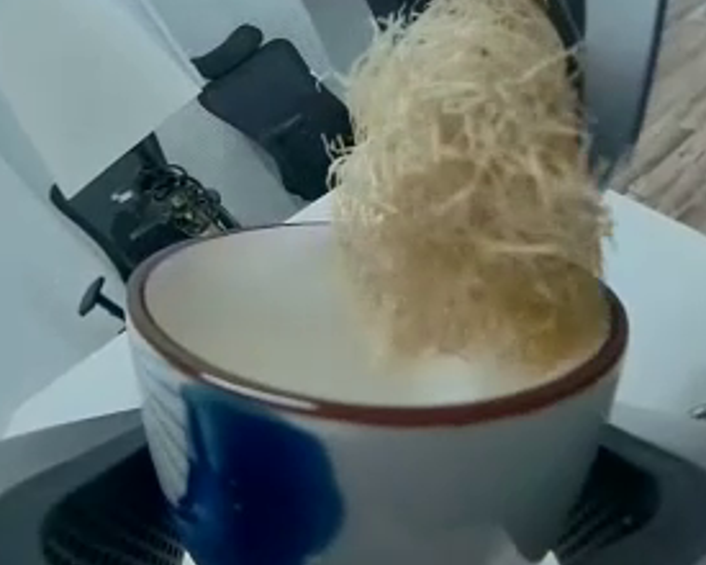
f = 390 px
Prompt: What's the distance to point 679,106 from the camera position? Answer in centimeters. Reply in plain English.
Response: From the viewpoint of this photo, point 679,106 is 135 cm away.

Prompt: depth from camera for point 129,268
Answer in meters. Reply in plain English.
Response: Along the camera's viewing axis, point 129,268 is 1.60 m out.

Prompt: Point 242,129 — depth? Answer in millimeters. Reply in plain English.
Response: Seen from the camera, point 242,129 lies at a depth of 1474 mm.

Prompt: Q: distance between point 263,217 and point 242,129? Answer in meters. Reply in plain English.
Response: A straight line from point 263,217 to point 242,129 would be 0.80 m long.

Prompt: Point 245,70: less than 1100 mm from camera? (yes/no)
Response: No.

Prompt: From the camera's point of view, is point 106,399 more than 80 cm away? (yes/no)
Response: No.

